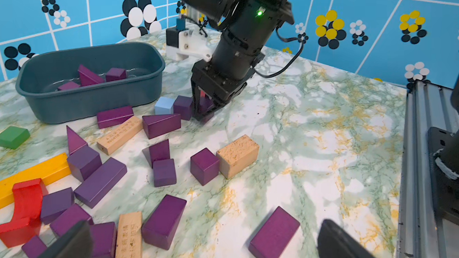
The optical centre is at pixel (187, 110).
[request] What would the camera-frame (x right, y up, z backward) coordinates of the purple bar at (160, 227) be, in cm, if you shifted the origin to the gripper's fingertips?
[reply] (-4.3, -7.6, -15.1)
